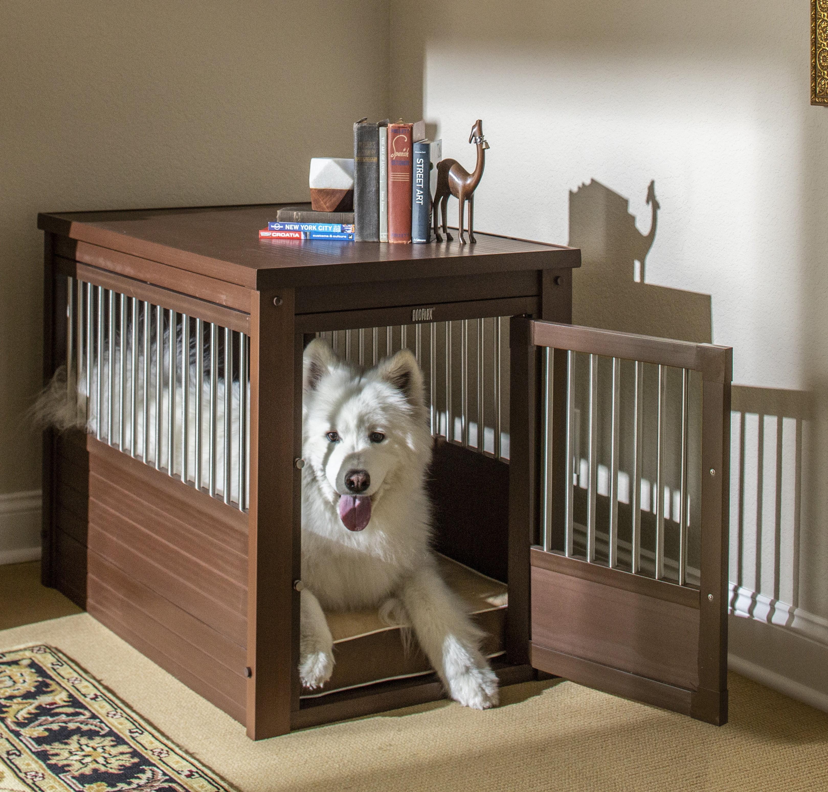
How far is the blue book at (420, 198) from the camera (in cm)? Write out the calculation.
Endpoints: (422, 141), (421, 243)
True span ≈ 18.4 cm
Span in pixels = √((422 − 421)² + (243 − 141)²) = 102 px
Focal length ≈ 1040 px
Distance from the camera = focal length × true span / span in pixels = 1040 × 18.4 / 102 = 187.6 cm
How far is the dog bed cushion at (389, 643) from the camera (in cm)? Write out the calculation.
Endpoints: (300, 691), (504, 641)
True span ≈ 37.0 cm
Span in pixels = √((504 − 300)² + (691 − 641)²) = 210 px
Distance from the camera = focal length × true span / span in pixels = 1040 × 37.0 / 210 = 183.2 cm
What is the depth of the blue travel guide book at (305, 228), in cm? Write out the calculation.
Endpoints: (267, 225), (354, 228)
True span ≈ 16.2 cm
Span in pixels = √((354 − 267)² + (228 − 225)²) = 87 px
Distance from the camera = focal length × true span / span in pixels = 1040 × 16.2 / 87 = 193.7 cm
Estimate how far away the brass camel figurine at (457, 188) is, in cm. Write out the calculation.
Endpoints: (478, 119), (461, 243)
True span ≈ 23.2 cm
Span in pixels = √((478 − 461)² + (243 − 119)²) = 125 px
Distance from the camera = focal length × true span / span in pixels = 1040 × 23.2 / 125 = 193.0 cm
